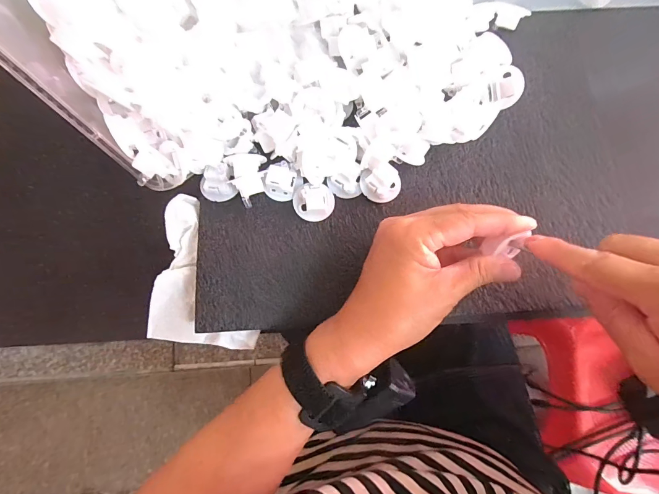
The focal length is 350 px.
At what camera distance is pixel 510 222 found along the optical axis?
216mm

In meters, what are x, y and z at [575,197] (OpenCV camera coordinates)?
(0.197, -0.040, 0.282)

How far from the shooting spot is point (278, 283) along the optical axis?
0.896 ft

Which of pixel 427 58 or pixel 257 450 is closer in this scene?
pixel 257 450

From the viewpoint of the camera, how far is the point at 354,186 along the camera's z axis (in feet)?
0.94

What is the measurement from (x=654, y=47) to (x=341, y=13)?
16.89 inches

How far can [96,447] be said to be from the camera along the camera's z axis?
0.95 metres

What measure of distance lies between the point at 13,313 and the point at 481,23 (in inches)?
19.46

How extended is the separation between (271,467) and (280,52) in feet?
1.05

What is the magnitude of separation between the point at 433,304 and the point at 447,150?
143 millimetres

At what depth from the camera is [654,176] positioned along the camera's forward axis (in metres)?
0.50

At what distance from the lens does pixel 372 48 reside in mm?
286

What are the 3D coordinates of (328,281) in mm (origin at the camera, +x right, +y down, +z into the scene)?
(-1, 27, 275)

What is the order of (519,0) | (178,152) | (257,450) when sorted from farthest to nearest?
(519,0)
(178,152)
(257,450)

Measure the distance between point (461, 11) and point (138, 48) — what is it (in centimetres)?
25.3

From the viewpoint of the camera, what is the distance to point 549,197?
0.928 feet

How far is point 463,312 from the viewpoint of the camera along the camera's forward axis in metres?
0.27

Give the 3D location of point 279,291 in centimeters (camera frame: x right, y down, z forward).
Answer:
(-3.9, 3.5, 27.1)

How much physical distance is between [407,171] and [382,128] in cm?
4.3

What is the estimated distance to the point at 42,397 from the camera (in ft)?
3.28

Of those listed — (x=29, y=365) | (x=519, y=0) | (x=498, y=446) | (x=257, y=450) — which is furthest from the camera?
(x=29, y=365)

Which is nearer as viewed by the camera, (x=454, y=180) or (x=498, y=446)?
(x=454, y=180)
